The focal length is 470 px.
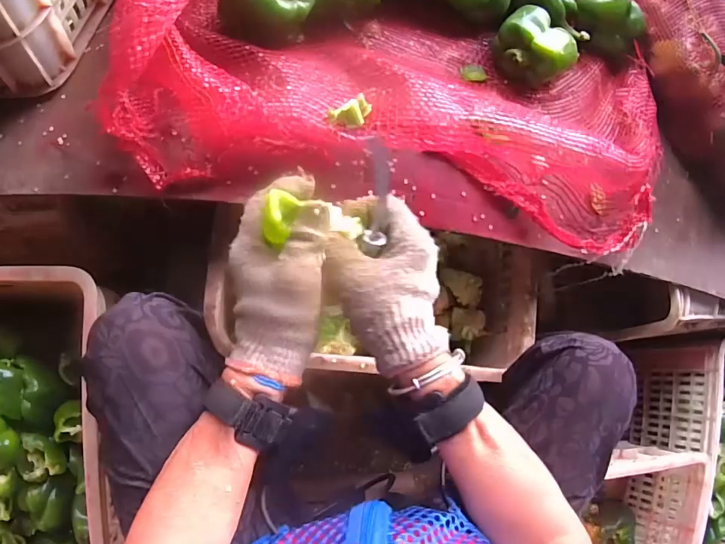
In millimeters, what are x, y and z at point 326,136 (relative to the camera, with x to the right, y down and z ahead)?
(-28, -112, 369)

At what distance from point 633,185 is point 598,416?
251 millimetres

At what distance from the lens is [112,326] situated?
0.28 m

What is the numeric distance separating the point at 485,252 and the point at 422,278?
302mm

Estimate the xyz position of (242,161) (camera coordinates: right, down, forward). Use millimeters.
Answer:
(-102, -98, 388)

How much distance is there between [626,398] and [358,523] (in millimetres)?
255

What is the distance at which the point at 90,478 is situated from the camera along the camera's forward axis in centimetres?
36.9

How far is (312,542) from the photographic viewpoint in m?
0.24

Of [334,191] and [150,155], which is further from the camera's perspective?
[334,191]

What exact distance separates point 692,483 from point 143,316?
2.614ft

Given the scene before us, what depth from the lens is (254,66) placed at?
0.39 meters

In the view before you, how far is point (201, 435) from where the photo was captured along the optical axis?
27.8 centimetres

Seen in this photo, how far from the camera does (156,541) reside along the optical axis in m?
0.23

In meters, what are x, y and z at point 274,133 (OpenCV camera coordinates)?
(-0.067, -0.112, 0.353)

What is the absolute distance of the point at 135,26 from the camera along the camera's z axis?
287 millimetres

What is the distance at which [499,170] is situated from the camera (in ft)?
1.45

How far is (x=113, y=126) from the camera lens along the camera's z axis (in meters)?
0.32

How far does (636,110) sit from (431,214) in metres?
0.31

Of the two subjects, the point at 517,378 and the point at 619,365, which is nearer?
the point at 619,365

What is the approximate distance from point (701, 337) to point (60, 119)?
96.4 cm
